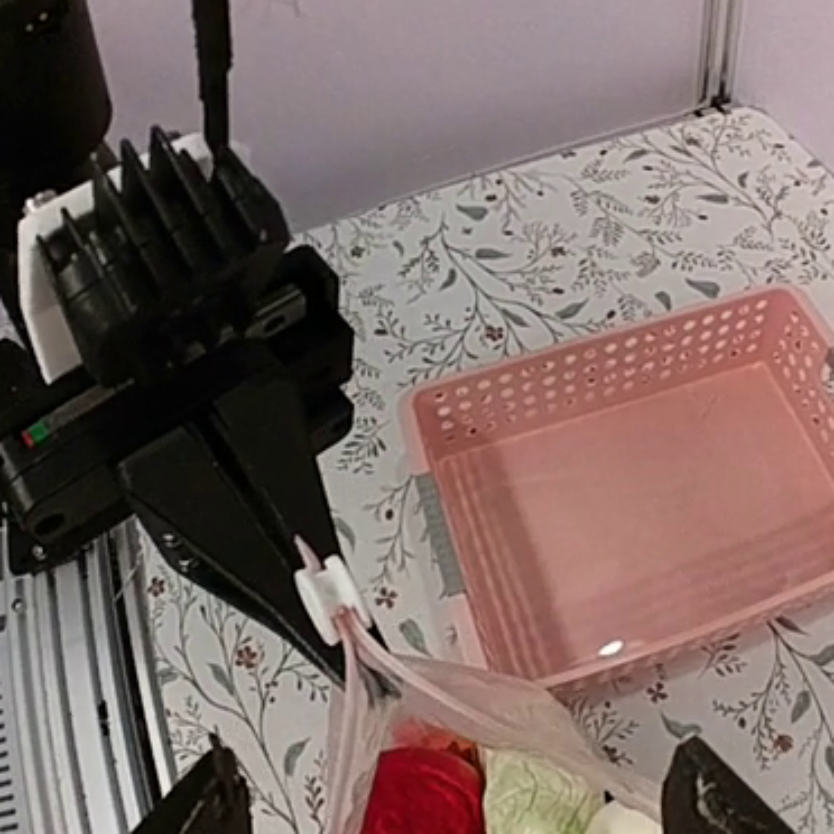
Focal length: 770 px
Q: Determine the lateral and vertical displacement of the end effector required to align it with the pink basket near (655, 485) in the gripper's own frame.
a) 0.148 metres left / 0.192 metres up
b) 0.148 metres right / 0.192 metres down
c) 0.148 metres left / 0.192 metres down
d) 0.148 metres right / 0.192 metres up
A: b
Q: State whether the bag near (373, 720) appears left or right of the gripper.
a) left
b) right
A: a
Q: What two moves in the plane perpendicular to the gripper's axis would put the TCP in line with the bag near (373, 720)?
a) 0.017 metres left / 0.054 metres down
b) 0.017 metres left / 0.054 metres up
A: a
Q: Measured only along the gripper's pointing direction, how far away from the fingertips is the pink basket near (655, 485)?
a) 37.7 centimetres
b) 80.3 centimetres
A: a
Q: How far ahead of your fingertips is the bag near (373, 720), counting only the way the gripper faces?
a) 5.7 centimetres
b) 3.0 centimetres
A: a
